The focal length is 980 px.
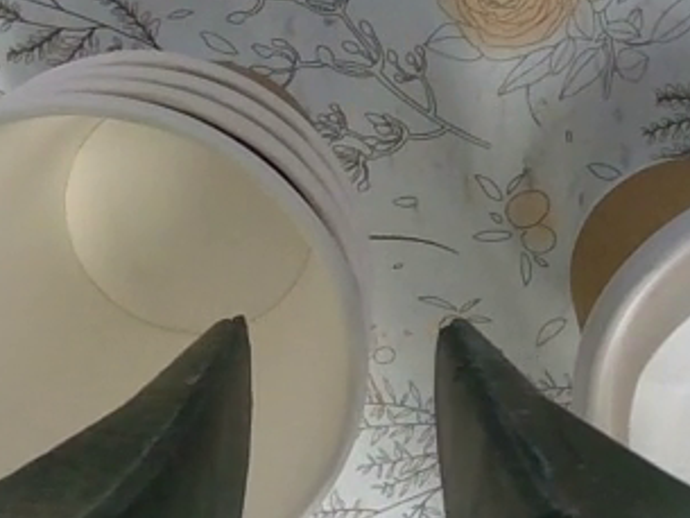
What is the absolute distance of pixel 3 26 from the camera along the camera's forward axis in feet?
0.886

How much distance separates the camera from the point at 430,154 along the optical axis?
28.0 cm

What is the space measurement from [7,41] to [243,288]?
0.100m

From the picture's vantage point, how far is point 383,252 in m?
0.289

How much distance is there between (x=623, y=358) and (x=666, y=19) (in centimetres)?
11.7

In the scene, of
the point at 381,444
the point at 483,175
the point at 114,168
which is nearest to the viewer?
the point at 114,168

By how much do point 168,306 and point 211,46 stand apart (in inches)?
2.96

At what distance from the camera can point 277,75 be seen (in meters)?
0.273

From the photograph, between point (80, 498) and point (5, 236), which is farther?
point (5, 236)

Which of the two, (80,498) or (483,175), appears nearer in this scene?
(80,498)

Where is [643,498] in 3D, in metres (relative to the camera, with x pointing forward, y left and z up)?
(0.082, -0.025, -0.020)

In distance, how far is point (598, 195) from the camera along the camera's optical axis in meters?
0.284

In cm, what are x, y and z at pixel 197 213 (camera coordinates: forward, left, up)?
(24.1, 3.6, 1.1)

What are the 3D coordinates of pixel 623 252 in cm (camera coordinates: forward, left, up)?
(23.7, -6.7, 0.2)

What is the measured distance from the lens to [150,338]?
0.802 ft

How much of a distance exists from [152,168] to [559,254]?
12.3 cm

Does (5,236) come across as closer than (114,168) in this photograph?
Yes

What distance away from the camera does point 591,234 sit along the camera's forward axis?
26.9 centimetres

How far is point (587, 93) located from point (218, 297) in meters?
0.118

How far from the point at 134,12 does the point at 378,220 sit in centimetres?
9.1

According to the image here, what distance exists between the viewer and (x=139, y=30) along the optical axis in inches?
10.63

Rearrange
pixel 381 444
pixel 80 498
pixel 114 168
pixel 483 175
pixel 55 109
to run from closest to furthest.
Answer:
pixel 80 498 → pixel 55 109 → pixel 114 168 → pixel 483 175 → pixel 381 444

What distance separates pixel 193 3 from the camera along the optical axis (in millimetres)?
267
